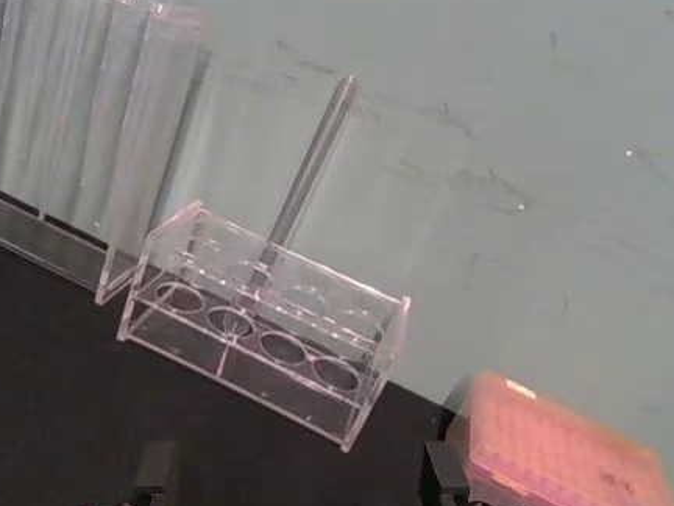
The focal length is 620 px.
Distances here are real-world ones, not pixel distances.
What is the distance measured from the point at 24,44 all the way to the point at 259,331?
0.254 metres

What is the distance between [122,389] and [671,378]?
332 millimetres

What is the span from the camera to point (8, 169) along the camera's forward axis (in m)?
0.441

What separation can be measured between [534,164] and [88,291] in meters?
0.288

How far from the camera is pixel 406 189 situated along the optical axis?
39.4cm

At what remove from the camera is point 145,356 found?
354mm

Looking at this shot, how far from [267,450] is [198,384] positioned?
0.057 m

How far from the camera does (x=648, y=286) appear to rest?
38.4 cm

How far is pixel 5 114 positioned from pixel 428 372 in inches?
13.97

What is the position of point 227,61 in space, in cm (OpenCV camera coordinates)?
(-7.0, -12.2, 38.9)

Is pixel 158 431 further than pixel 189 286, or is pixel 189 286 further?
pixel 189 286

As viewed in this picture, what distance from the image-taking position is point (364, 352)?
1.422ft

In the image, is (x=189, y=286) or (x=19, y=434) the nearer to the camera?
(x=19, y=434)

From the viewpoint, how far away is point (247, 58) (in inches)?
15.19

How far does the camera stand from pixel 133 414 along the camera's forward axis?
0.311m

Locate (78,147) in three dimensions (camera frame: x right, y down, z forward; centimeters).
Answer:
(-18.4, -7.6, 42.3)

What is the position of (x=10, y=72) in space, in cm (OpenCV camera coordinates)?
(-22.9, -12.7, 41.1)

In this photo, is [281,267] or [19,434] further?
[281,267]

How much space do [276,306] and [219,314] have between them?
0.128 ft

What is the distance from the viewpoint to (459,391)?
434 millimetres

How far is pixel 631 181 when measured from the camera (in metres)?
0.367
